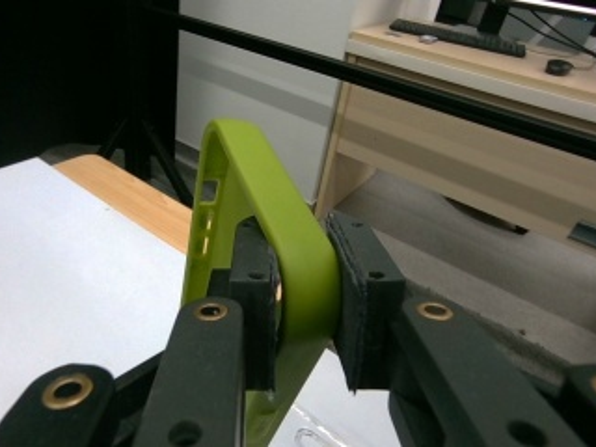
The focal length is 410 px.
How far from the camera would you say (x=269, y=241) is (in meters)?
0.090

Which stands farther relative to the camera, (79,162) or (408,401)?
(79,162)

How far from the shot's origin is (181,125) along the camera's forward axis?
6.248 feet

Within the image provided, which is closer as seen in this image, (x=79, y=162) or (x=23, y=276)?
(x=23, y=276)

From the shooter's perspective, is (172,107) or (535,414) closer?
(535,414)

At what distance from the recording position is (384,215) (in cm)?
185.4

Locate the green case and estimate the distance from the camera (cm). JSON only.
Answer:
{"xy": [263, 200], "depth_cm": 10.2}

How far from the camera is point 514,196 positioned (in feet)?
4.158

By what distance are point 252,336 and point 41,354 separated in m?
0.373

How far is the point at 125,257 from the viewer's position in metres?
0.475

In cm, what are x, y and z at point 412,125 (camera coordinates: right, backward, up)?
(36.8, -134.2, 31.7)

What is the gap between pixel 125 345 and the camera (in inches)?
14.87

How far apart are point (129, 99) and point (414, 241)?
4.161ft

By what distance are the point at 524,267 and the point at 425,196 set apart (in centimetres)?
54.6

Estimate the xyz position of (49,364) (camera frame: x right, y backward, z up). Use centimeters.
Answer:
(-22.5, -34.8, -12.8)

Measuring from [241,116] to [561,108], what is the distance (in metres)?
1.100

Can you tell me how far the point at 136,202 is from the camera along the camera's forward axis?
1.985 feet

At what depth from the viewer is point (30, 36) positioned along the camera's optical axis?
3.788 ft
